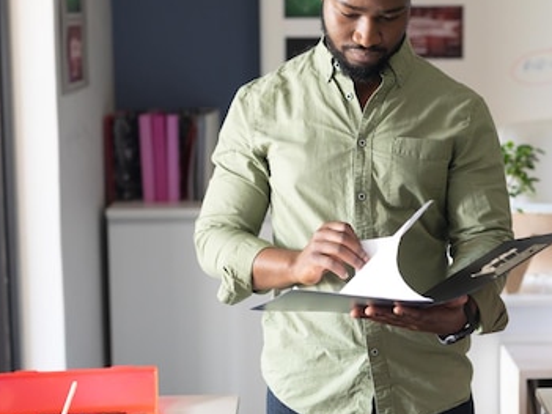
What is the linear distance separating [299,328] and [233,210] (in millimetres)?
209

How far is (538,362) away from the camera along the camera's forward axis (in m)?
3.14

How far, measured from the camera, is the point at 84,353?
3.98 meters

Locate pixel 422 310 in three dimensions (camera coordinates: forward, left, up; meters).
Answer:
(1.78, -0.20, -0.14)

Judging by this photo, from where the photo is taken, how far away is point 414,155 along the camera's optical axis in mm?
1919

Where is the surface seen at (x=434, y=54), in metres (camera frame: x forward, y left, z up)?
(4.55, -0.57, 0.55)

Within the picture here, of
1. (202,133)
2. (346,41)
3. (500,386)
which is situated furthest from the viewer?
(202,133)

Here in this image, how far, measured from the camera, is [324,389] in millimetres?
1943

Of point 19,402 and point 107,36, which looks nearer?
point 19,402

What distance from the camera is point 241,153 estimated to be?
1995 mm

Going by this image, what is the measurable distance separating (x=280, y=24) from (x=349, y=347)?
2718mm

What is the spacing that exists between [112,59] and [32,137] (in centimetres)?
110

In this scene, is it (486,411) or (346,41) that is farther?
(486,411)

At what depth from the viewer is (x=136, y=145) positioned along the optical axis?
4.42 m

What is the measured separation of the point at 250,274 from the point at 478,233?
0.35 m

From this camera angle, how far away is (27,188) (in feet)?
11.9

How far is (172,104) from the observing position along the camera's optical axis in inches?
185

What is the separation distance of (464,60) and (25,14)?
1679 millimetres

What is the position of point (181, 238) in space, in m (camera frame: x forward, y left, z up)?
(4.22, 0.31, -0.10)

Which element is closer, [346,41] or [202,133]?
[346,41]

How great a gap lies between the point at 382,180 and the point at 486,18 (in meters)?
2.74

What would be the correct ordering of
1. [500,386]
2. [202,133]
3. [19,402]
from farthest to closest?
[202,133] > [500,386] > [19,402]

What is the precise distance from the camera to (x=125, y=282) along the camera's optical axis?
4.24 m
